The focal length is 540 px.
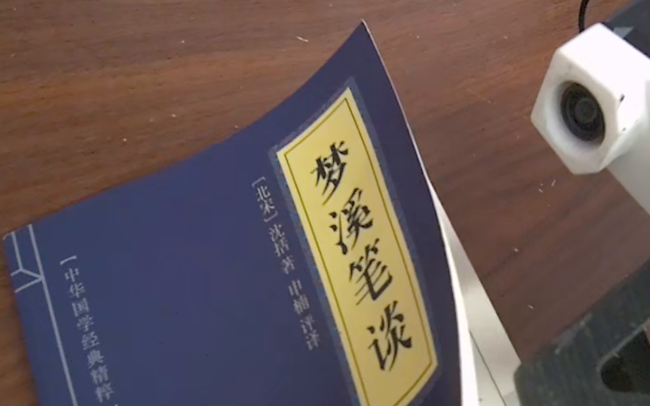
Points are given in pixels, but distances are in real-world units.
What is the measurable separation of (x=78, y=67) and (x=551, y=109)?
17.8 cm

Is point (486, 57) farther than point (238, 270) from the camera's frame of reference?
Yes

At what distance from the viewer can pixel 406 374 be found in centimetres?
12.9

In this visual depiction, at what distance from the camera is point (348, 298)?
0.512 ft

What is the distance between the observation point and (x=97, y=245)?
204mm

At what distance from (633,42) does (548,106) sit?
0.108ft

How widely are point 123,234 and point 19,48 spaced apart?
84 mm

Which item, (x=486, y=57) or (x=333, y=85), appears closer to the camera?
(x=333, y=85)

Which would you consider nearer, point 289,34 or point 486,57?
point 289,34

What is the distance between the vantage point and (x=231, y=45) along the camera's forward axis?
0.879 ft

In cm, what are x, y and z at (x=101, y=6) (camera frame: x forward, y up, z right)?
(26.4, 7.1, -8.4)

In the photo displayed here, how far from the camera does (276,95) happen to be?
25.7cm

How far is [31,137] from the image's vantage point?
8.83 inches

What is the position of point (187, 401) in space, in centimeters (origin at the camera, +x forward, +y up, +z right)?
(17.3, -5.7, -3.9)

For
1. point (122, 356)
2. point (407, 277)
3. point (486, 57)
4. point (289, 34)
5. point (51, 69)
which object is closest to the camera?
point (407, 277)

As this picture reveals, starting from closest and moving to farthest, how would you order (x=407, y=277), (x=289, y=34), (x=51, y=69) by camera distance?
(x=407, y=277), (x=51, y=69), (x=289, y=34)

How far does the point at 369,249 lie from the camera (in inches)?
6.17

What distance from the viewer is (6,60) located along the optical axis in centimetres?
24.1

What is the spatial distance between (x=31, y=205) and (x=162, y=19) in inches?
3.81

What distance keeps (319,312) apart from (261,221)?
4.0 centimetres

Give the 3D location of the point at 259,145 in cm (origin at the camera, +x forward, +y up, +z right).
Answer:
(20.5, 1.7, -2.0)

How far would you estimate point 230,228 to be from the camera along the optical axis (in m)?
0.196
